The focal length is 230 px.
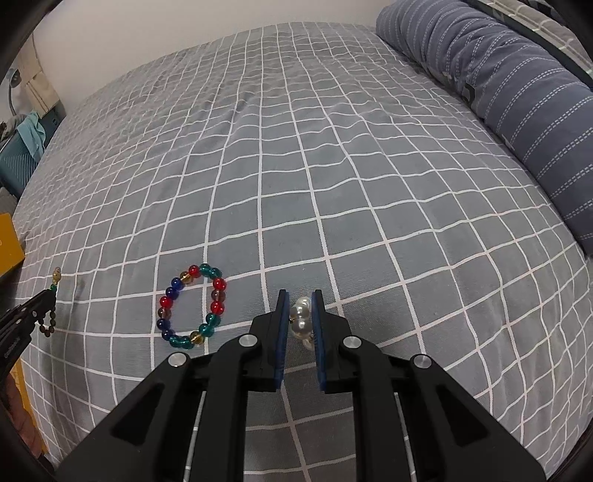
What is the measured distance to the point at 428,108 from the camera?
1.042 feet

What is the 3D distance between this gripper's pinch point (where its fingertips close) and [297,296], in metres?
0.028

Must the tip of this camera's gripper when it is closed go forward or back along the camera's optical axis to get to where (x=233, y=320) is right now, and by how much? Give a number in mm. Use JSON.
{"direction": "forward", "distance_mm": 20}

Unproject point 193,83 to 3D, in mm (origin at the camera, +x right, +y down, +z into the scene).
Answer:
(-279, -403, 433)

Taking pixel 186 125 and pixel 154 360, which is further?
pixel 186 125

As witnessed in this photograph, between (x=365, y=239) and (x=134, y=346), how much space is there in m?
0.213

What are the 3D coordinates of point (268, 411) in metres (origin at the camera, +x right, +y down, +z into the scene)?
(-0.022, 0.109, 0.115)

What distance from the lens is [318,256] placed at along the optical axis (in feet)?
0.567

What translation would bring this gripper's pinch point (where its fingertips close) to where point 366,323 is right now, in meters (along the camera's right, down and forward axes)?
(0.042, 0.019, 0.014)

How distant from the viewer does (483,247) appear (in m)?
0.162

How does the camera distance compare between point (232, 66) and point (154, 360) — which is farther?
point (232, 66)

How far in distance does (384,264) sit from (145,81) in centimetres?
86.9

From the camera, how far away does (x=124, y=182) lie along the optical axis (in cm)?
25.3

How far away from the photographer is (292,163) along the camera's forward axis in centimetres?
23.9

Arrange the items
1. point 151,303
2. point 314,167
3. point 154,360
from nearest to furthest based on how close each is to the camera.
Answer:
point 154,360
point 151,303
point 314,167

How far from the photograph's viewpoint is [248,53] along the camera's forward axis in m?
0.481

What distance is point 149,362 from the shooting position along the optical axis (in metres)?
0.129

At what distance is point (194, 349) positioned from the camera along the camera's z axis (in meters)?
0.137

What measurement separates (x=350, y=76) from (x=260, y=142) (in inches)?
11.65

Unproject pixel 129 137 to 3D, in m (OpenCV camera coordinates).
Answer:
(-0.357, -0.214, 0.334)

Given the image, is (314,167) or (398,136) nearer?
(314,167)

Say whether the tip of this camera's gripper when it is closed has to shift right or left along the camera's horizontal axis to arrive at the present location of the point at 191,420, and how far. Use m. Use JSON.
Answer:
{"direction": "left", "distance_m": 0.035}

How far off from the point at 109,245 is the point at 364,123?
0.364m

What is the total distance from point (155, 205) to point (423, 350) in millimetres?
290

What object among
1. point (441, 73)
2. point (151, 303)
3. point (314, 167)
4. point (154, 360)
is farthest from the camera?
point (441, 73)

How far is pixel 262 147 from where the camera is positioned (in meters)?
0.260

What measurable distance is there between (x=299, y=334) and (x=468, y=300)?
0.444 ft
